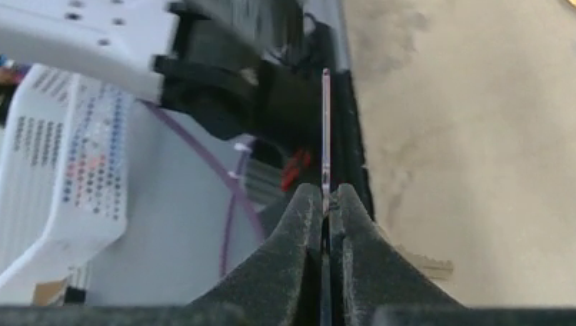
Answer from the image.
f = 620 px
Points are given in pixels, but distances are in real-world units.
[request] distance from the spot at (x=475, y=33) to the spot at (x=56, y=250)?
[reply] Approximately 21.6 inches.
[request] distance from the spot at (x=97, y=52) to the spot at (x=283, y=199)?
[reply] Approximately 7.9 inches.
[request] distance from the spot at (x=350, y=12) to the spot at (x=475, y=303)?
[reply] Approximately 12.3 inches.
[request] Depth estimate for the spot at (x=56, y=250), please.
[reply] Approximately 29.4 inches.
